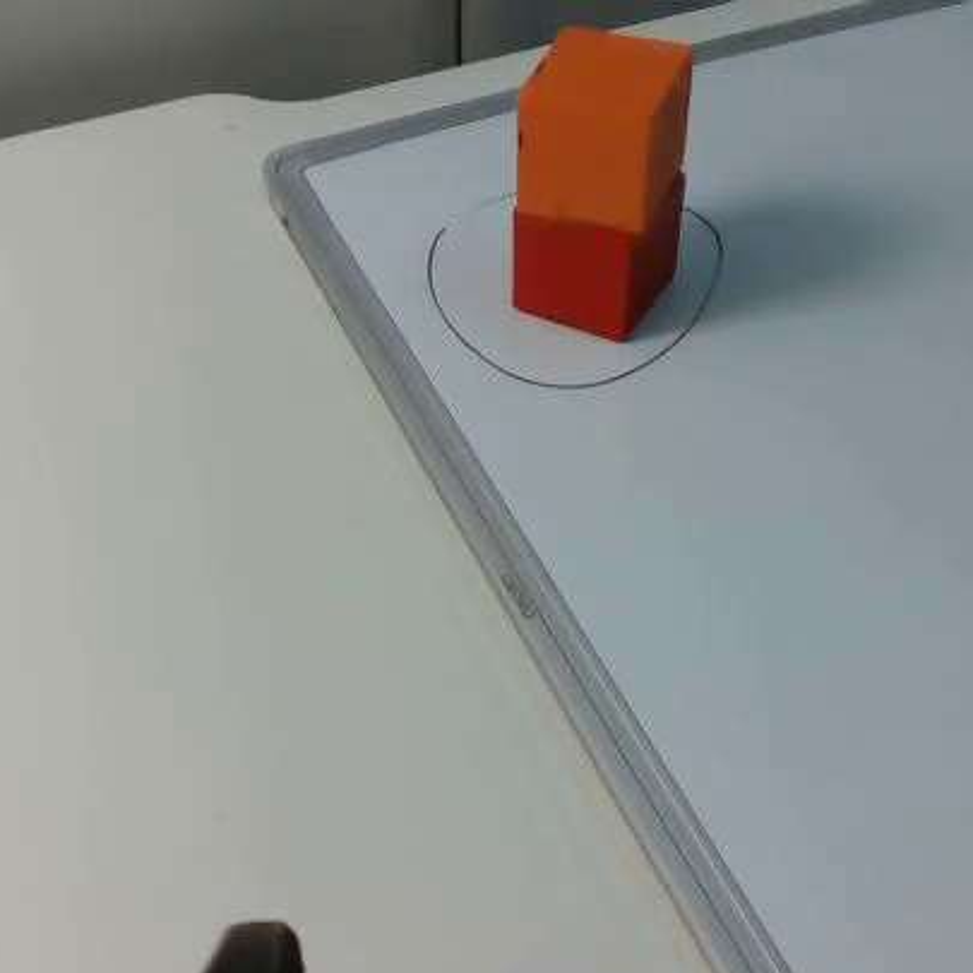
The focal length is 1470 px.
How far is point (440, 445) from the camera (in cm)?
55.4
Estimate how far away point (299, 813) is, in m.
0.453
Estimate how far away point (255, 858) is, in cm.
44.3
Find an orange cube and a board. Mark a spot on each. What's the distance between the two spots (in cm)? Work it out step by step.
Orange cube: pixel (609, 97), depth: about 51.9 cm
Board: pixel (810, 558), depth: about 50.4 cm
Difference in the image plane: about 17.5 cm
Depth difference = 51.9 - 50.4 = 1.5 cm
Straight-line distance = sqrt(difference in the image plane^2 + depth difference^2) = sqrt(17.5^2 + 1.5^2) = 17.6 cm
